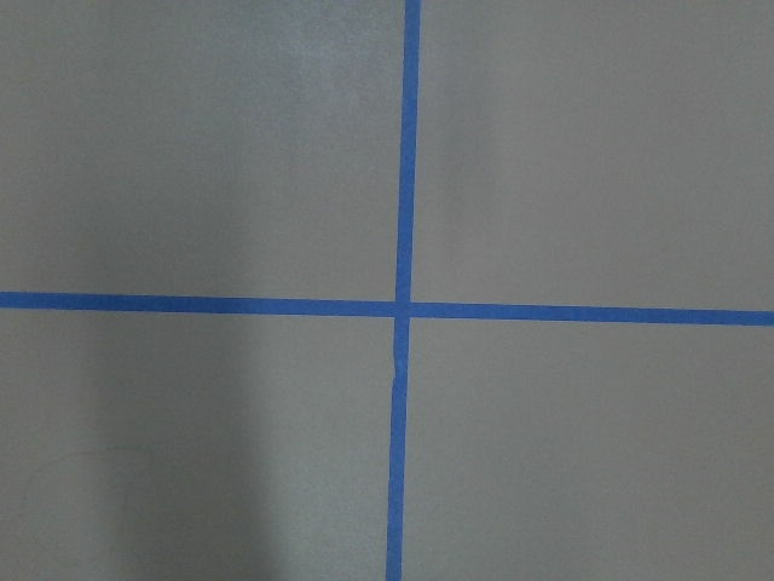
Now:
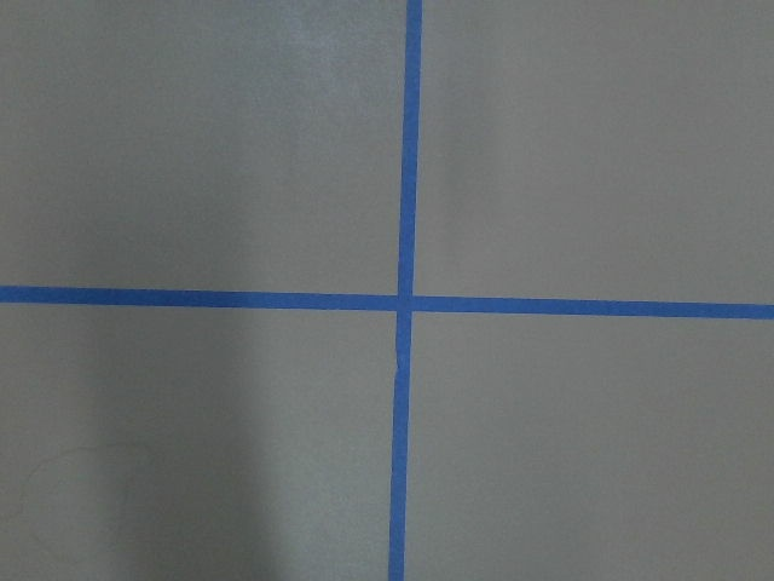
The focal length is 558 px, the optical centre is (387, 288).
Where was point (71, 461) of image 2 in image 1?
[72, 465]
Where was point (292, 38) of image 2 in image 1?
[291, 48]
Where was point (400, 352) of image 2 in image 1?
[398, 358]
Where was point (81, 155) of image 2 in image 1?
[84, 163]
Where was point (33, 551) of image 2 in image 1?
[33, 554]
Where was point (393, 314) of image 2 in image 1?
[391, 320]
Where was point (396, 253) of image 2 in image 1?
[394, 260]
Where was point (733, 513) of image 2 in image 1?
[728, 518]
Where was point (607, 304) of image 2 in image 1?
[603, 310]
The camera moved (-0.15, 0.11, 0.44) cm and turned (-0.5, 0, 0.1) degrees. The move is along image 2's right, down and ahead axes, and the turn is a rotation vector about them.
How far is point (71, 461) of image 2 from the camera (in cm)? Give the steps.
In image 1: (72, 465)
Lens distortion: small
Without the rotation = (72, 465) rotated by (0.5, 0, -0.1) degrees = (73, 460)
Disparity in x = 73 - 71 = 2 px, too small to triangulate
Estimated depth: about 34.5 cm
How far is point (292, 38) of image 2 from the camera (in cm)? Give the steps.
In image 1: (291, 48)
Lens distortion: small
Without the rotation = (291, 48) rotated by (0.5, 0, -0.1) degrees = (290, 42)
Disparity in y = 42 - 38 = 4 px, too small to triangulate
Estimated depth: about 35.3 cm
